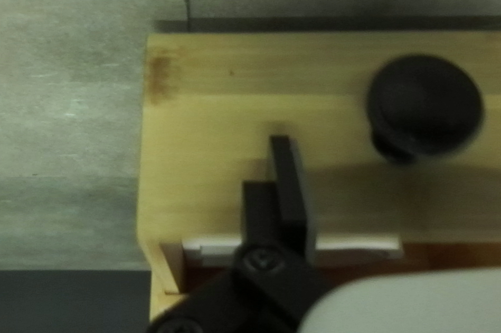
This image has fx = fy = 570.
[INFO] width (the round black knob): 3.2 cm.
